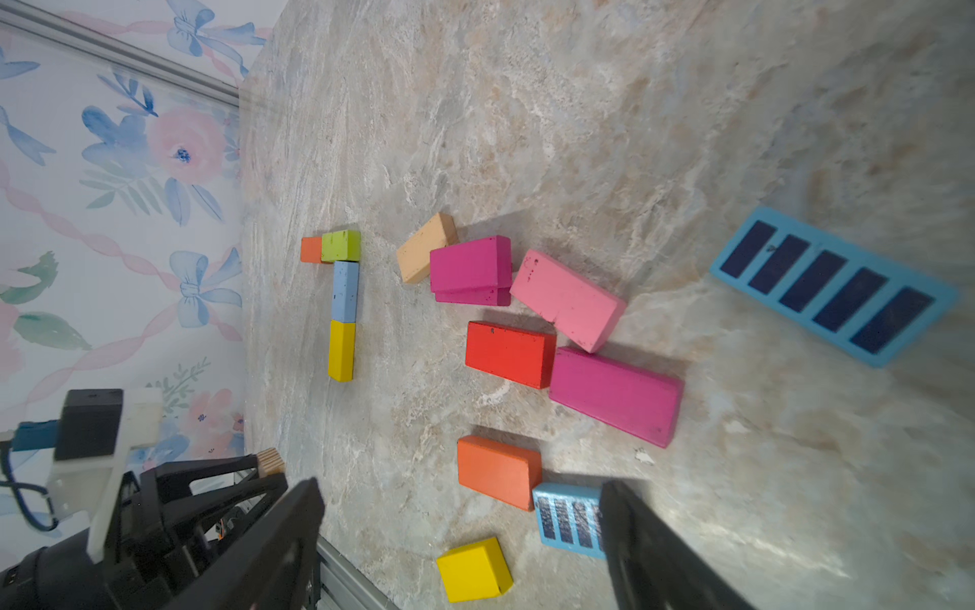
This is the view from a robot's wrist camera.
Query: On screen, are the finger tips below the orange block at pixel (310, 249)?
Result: yes
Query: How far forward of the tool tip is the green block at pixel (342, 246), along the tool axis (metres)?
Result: 0.289 m
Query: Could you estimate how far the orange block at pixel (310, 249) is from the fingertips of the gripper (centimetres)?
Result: 39.4 cm
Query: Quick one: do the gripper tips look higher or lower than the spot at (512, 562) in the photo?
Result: higher
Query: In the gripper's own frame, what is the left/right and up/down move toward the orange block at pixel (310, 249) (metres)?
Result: left 0.194 m; down 0.043 m
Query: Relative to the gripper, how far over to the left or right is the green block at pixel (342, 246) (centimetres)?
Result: left 13.6 cm
